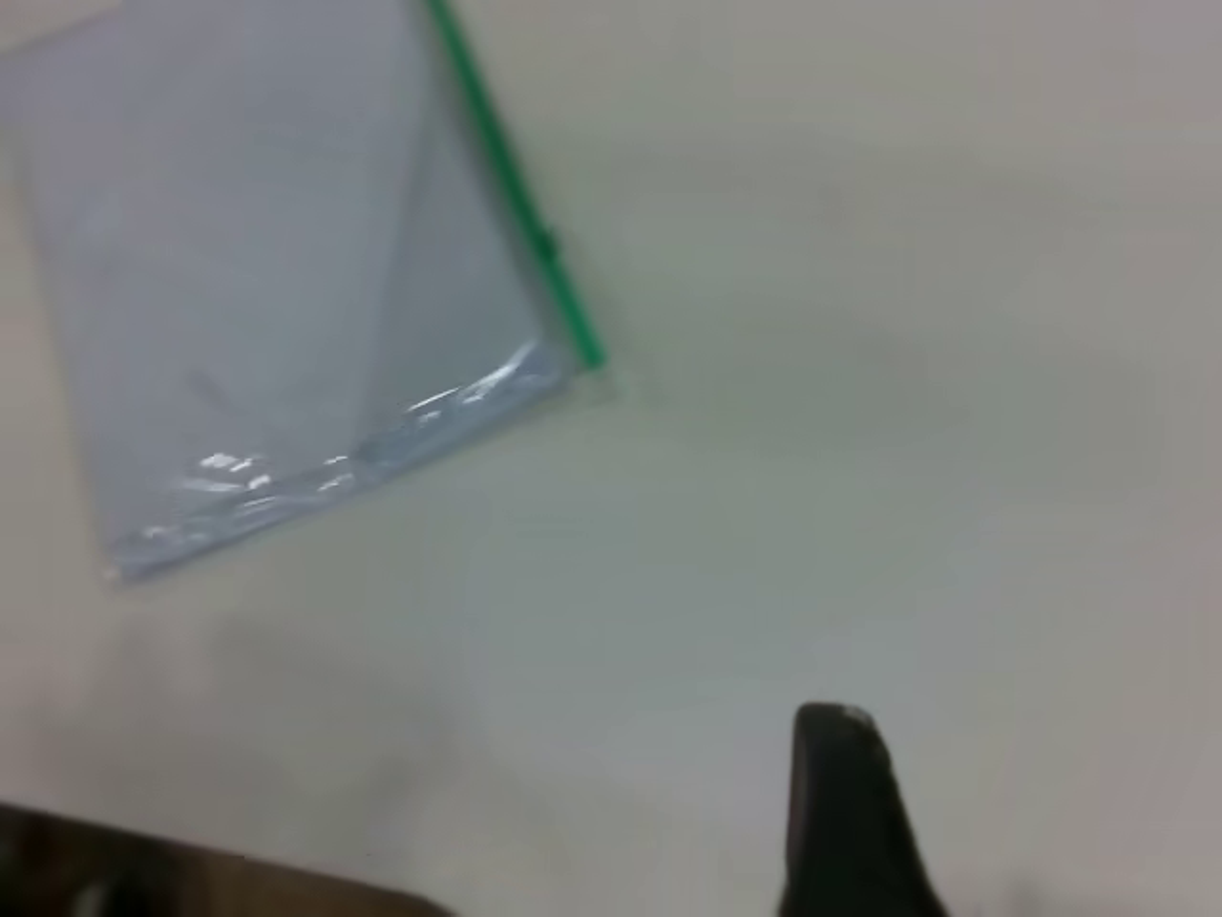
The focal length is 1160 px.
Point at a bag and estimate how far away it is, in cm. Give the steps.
Location: (287, 287)
Edges: (52, 321), (509, 143)
Apparent span = √((509 - 52)² + (321 - 143)²) = 490 px
Actual span ≈ 22.8 cm
Distance = focal length · actual span / apparent span = 1160 · 22.8 / 490 = 54.0 cm
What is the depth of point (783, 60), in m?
0.54
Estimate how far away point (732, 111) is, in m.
0.53
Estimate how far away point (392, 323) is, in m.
0.52
